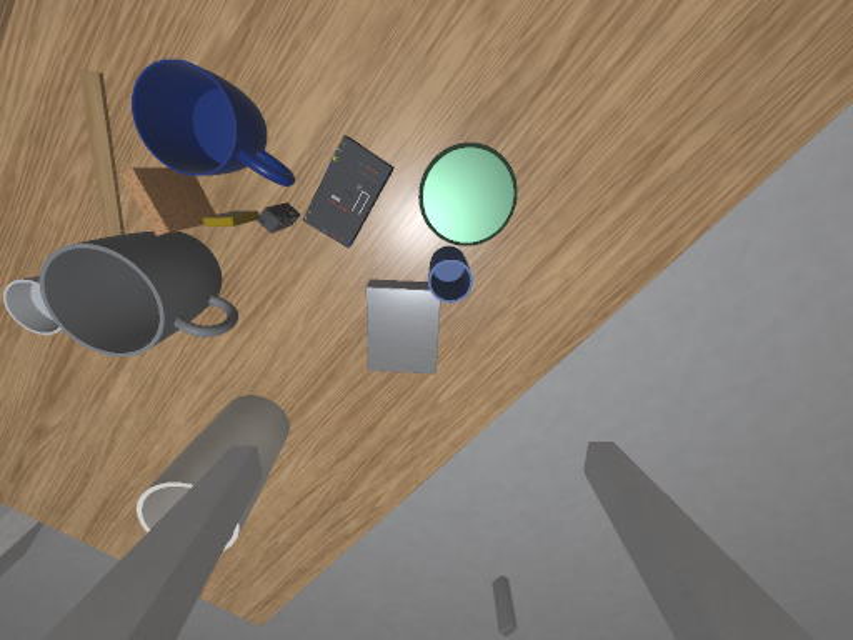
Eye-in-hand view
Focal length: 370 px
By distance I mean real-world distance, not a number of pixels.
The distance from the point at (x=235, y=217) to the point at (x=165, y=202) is 0.05 m.
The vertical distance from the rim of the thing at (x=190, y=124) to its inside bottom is 0.06 m.
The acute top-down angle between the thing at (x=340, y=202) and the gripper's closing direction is 57°.
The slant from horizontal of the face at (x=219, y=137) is 0°.
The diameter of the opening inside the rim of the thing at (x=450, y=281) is 0.03 m.
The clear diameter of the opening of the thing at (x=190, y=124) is 0.07 m.
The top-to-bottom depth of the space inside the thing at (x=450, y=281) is 0.06 m.
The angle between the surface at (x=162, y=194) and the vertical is 0°.
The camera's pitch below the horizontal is 68°.
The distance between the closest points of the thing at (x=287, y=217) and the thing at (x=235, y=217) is 0.02 m.
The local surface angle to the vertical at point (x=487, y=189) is 90°.
